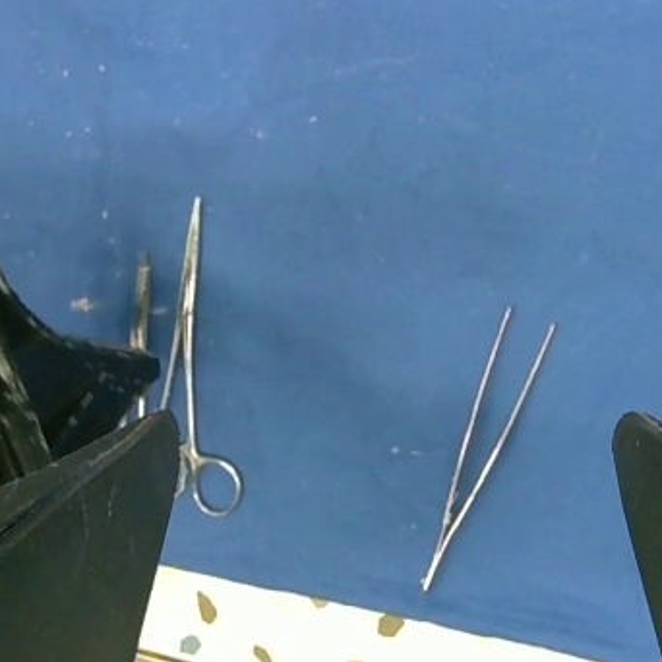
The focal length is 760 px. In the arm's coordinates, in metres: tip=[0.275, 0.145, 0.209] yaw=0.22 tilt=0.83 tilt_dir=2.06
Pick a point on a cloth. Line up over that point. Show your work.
Cloth: at (655, 109)
Spot straight below the gripper: (524, 344)
Gap right in the picture ≈ 0.053 m
Gap up in the picture ≈ 0.098 m
Picture right, in the arm's axes = (cos(yaw), sin(yaw)) = (cos(0.22), sin(0.22)) = (0.976, 0.218)
Picture up, in the arm's axes = (-sin(yaw), cos(yaw)) = (-0.218, 0.976)
Move = gap right × picture right + gap up × picture up = 0.053 × (0.976, 0.218) + 0.098 × (-0.218, 0.976) = (0.030, 0.107) m
New position = tip + move = (0.275, 0.145) + (0.030, 0.107) = (0.305, 0.252) m
Distance to move = √(0.030² + 0.107²) = 0.111 m
Lined up already (within 0.02 m)? 0.111 ≥ 0.02, so no
